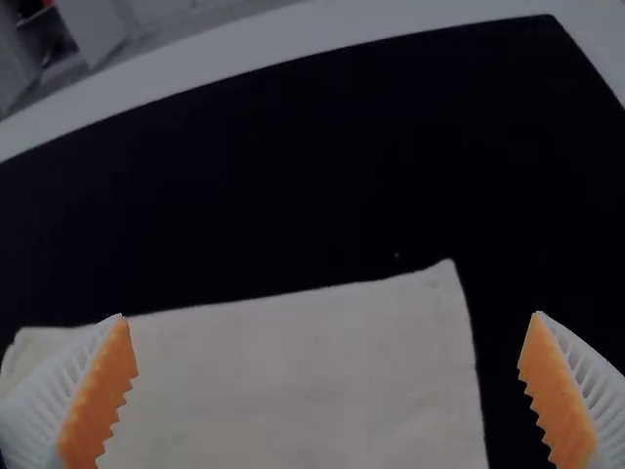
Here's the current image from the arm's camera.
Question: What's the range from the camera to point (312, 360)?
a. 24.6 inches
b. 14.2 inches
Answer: b. 14.2 inches

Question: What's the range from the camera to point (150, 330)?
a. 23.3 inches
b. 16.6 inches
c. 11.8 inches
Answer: b. 16.6 inches

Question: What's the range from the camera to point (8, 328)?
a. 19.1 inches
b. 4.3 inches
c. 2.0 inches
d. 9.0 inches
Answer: a. 19.1 inches

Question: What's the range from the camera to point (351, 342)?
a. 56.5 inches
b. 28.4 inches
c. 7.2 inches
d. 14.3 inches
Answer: d. 14.3 inches

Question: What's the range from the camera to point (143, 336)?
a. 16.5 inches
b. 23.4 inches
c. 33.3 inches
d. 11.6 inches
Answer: a. 16.5 inches

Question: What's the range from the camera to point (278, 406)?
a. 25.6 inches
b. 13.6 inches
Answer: b. 13.6 inches

